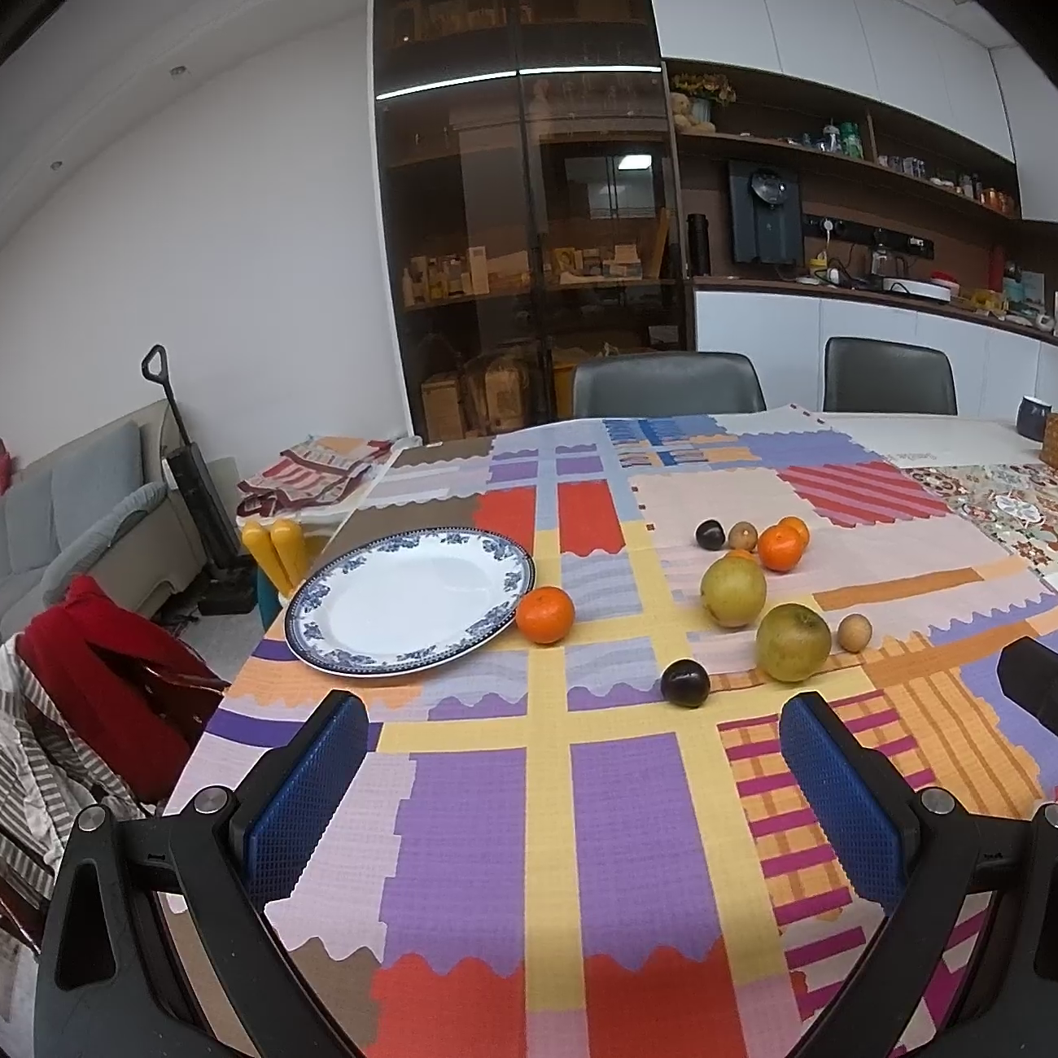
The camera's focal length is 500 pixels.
Q1. To give the small tan fruit at <853, 633> more sideways clearance from the orange at <545, 615>, which way should the small tan fruit at <853, 633> be slid in the image, left or right?
A1. right

Q2. Looking from the camera, where would a wedge on the small tan fruit at <853, 633> stop it from drifting sideways into the orange at <545, 615>, left or right?
A2. left

